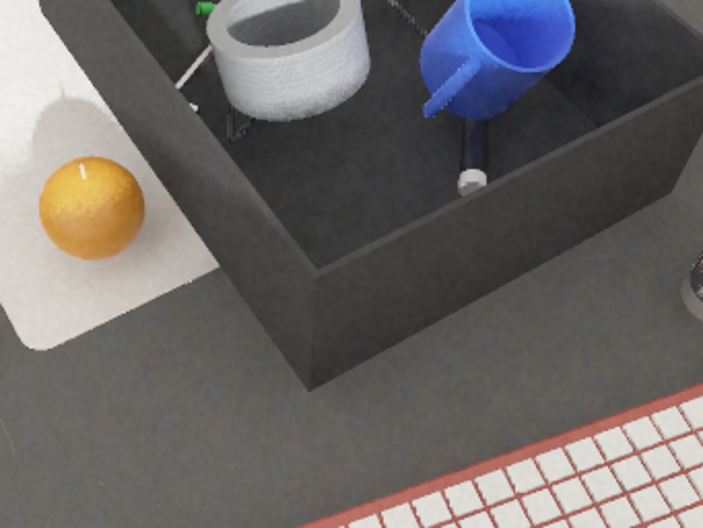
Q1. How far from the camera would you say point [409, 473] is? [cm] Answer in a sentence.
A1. Its depth is about 55.2 cm.

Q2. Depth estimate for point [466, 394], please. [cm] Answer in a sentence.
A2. That's 58.4 cm.

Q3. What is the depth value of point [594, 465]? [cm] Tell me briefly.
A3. Around 54.4 cm.

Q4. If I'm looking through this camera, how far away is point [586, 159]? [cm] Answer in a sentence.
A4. It's roughly 56.4 cm from the lens.

